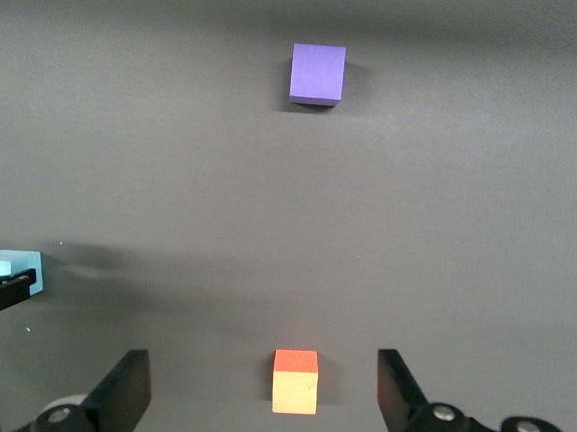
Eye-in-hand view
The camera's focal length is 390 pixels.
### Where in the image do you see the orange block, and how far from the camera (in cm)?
(x=295, y=381), 51.6 cm

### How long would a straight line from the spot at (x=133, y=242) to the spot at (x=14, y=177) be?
Approximately 19.3 cm.

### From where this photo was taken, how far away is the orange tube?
I don't see the orange tube anywhere in the frame.

